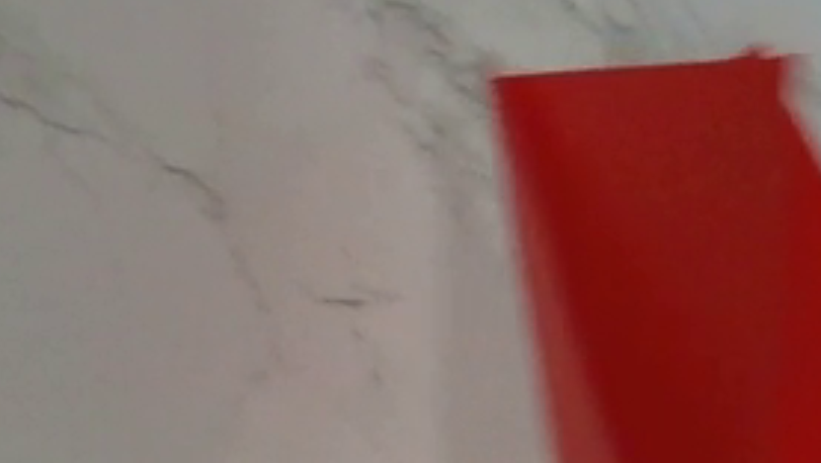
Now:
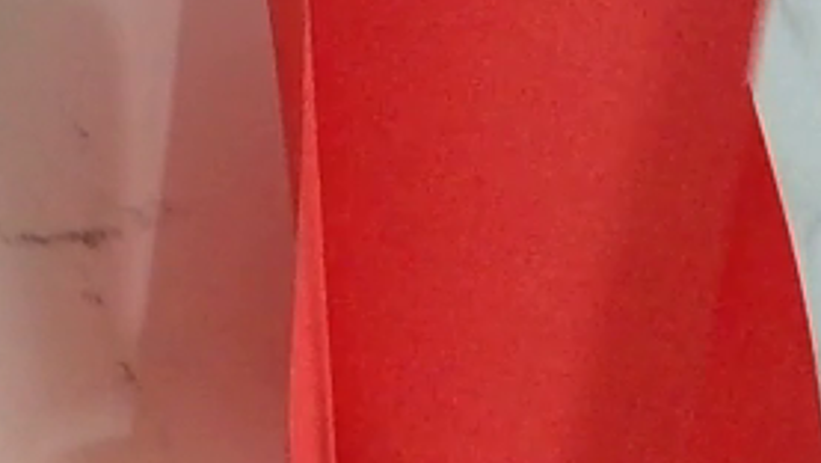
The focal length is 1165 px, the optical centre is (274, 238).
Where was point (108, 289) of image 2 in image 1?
[366, 328]
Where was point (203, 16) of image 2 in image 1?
[404, 196]
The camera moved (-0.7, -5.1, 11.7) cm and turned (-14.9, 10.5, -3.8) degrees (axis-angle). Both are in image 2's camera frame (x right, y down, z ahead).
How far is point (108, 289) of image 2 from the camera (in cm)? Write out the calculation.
In image 1: (366, 328)
Lens distortion: small
Without the rotation = (366, 328) rotated by (14.9, -10.5, 3.8) degrees = (155, 20)
Shift in y = 20 - 289 = -269 px
Pixels from centre = 20 - 238 = -218 px
Depth = (focal length * move down - pixels from centre * move ahead) / shift = (1165 * (-5.1) - (-218) * 11.7) / (-269) = (-5941.5 - (-2550.6)) / (-269) = -3390.9 / (-269) = 12.6 cm
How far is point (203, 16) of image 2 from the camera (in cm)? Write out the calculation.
In image 1: (404, 196)
Lens distortion: small
Without the rotation = (404, 196) rotated by (14.9, -10.5, 3.8) degrees = (203, -115)
Shift in y = -115 - 16 = -131 px
Pixels from centre = -115 - 238 = -353 px
Depth = (focal length * move down - pixels from centre * move ahead) / shift = (1165 * (-5.1) - (-353) * 11.7) / (-131) = (-5941.5 - (-4130.1)) / (-131) = -1811.4 / (-131) = 13.8 cm
